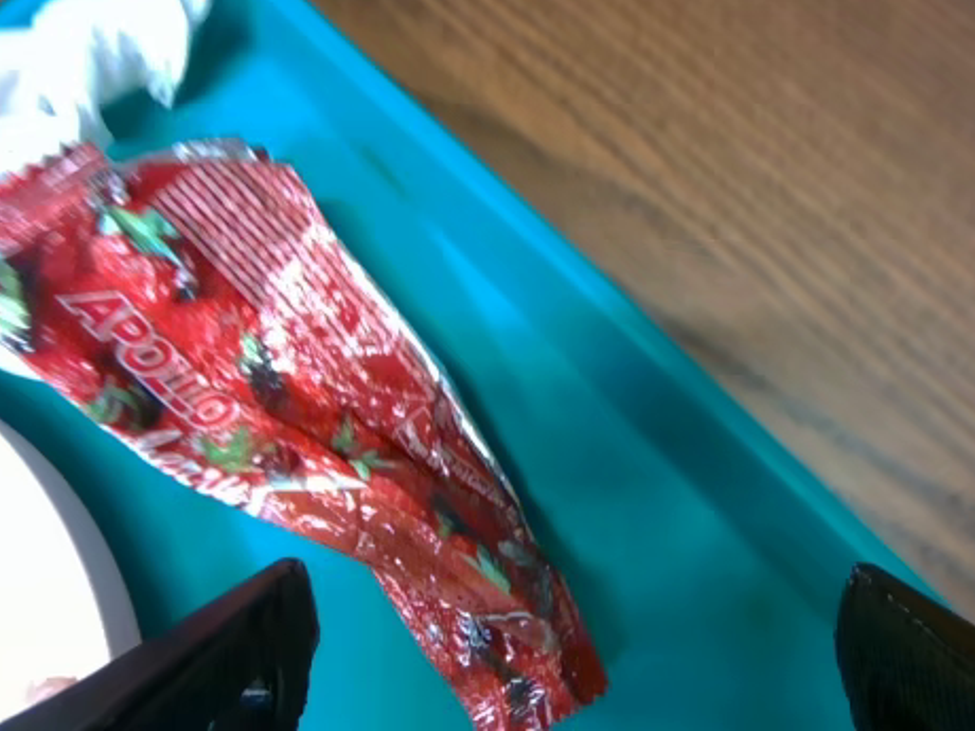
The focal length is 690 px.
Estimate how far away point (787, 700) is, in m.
0.132
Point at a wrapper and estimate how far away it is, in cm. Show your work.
Pixel: (162, 276)
Endpoints: (34, 167), (569, 595)
Size in the image = √((569 - 34)² + (595 - 167)²) = 685 px
Physical size ≈ 11.5 cm
Distance = focal length · physical size / size in the image = 690 · 11.5 / 685 = 11.6 cm
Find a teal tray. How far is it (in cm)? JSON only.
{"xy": [702, 541], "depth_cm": 13.8}
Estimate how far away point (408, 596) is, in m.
0.130
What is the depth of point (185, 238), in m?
0.125
